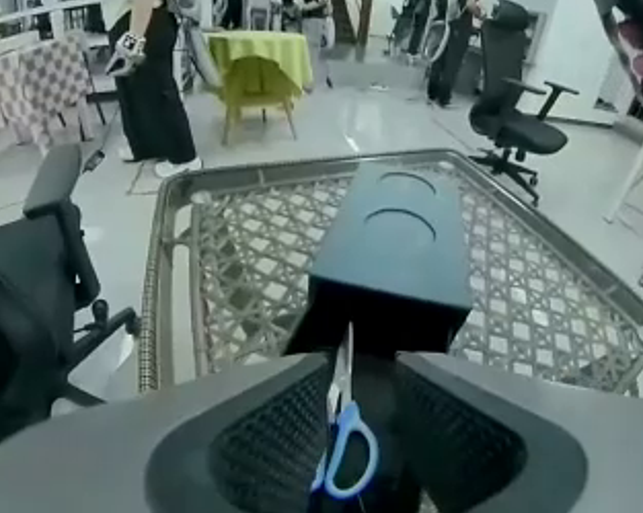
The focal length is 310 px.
How far apart, point to point, are the spot at pixel column 604, row 175 and the spot at pixel column 282, row 60? (in m) Format: JSON
Answer: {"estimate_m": 2.87}
Of the box @ column 393, row 237 and the spot at pixel column 625, row 216, which sits deeper in the scene? Format: JSON
Answer: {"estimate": "spot at pixel column 625, row 216"}
